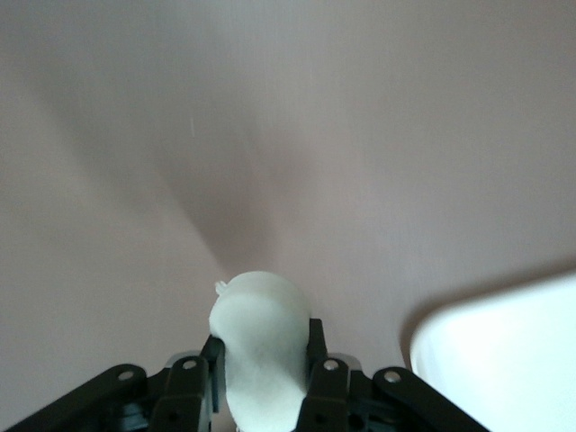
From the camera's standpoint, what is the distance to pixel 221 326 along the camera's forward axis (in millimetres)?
136

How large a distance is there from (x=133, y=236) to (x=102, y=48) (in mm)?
114

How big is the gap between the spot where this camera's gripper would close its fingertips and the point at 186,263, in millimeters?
95

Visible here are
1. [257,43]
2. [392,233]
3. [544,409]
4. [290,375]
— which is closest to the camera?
[290,375]

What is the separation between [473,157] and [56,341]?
309 millimetres

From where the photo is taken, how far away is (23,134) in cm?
21.4

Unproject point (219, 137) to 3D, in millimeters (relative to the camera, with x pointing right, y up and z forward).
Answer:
(-43, 50, 211)

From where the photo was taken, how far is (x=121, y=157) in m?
0.216

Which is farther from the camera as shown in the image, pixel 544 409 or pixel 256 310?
pixel 544 409

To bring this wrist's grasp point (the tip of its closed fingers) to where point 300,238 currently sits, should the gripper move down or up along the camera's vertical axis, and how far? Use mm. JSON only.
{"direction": "up", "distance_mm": 50}

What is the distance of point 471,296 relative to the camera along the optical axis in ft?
0.762

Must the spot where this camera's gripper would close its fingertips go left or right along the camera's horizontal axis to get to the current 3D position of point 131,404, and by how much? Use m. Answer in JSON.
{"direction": "left", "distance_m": 0.038}

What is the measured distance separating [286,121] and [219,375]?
0.143 m

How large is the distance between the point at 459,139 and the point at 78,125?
0.231m

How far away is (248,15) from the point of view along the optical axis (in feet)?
0.639

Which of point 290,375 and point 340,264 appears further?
point 340,264

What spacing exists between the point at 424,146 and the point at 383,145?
0.024 m

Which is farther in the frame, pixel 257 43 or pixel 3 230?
pixel 3 230

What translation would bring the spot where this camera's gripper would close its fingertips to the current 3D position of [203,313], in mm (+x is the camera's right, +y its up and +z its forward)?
(-50, -2, 76)

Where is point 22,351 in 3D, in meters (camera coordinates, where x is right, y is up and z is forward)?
(-0.195, -0.095, 0.251)

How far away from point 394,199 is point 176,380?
0.529 ft

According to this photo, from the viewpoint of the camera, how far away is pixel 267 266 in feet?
0.757

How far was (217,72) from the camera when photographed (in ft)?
0.664

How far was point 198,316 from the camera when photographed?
9.48 inches

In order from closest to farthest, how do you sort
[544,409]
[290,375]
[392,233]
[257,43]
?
1. [290,375]
2. [257,43]
3. [392,233]
4. [544,409]

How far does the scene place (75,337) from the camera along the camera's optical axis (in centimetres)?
24.7

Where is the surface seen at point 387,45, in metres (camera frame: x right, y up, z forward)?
(0.055, 0.099, 0.197)
